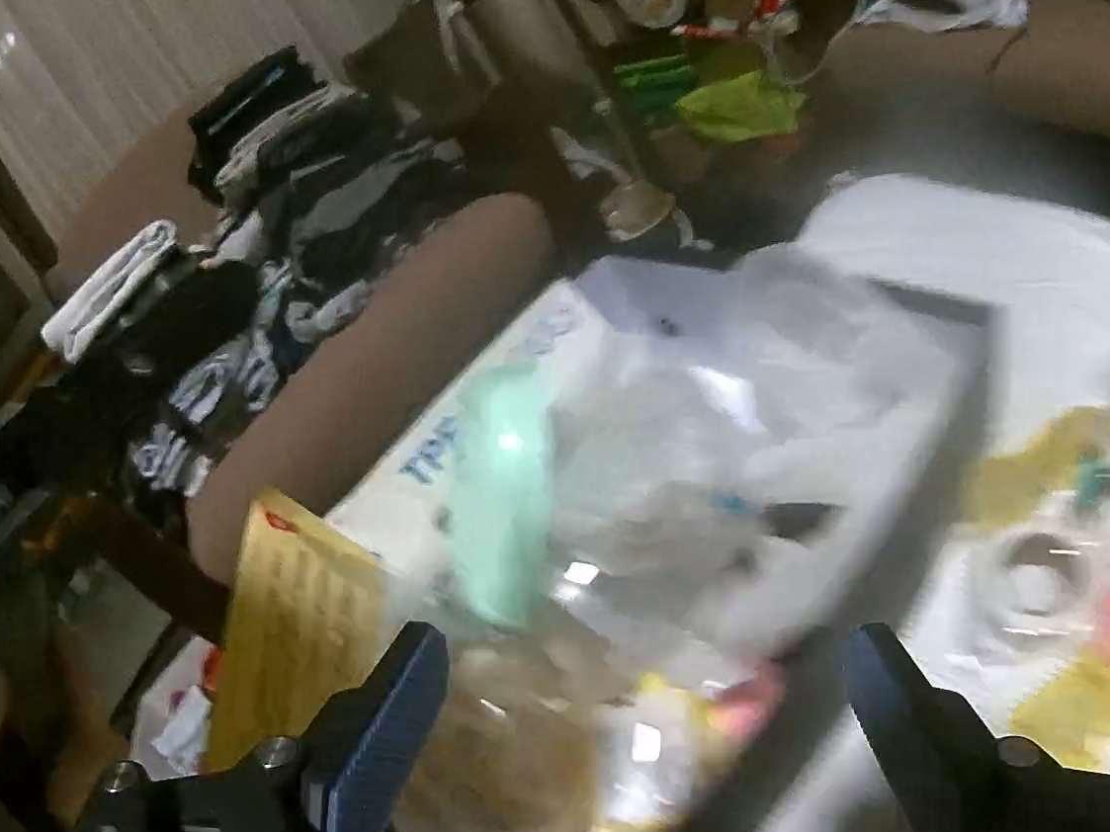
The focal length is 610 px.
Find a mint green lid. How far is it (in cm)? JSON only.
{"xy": [502, 485], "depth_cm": 25.2}
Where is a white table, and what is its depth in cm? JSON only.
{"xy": [1105, 248], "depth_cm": 35.0}
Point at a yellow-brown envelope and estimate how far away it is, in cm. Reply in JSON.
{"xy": [295, 624], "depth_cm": 19.5}
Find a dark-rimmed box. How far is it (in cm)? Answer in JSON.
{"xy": [977, 317], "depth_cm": 23.8}
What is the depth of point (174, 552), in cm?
62.3
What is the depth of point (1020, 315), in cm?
35.9
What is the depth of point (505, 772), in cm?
24.4
